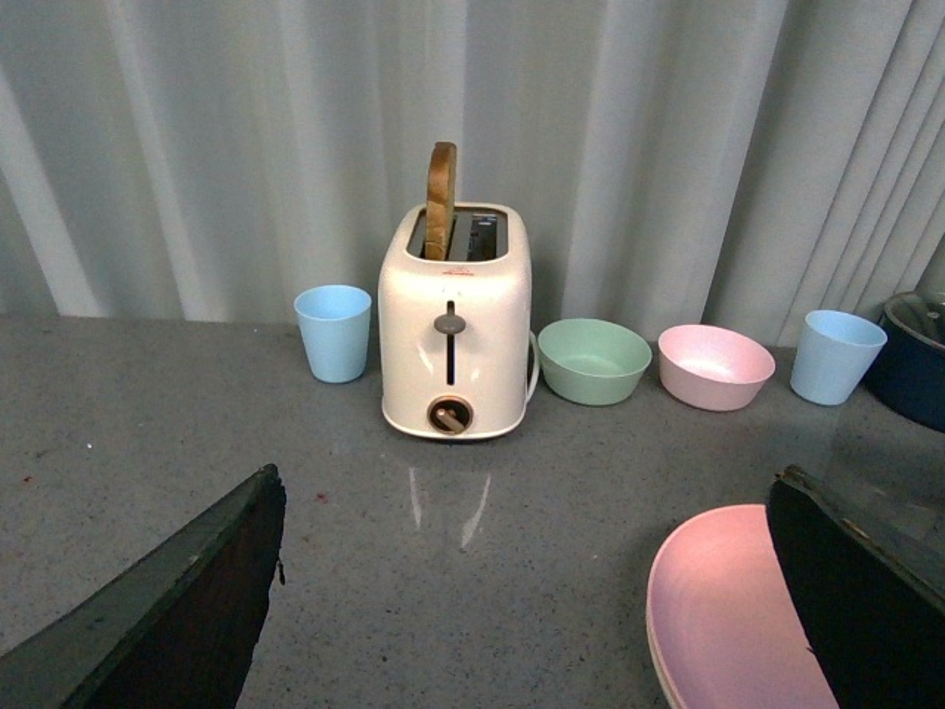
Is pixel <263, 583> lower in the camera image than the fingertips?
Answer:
yes
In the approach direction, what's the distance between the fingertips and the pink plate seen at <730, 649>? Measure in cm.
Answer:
15.5
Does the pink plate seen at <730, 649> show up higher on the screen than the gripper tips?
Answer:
no
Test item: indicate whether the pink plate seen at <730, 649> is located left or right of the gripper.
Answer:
right
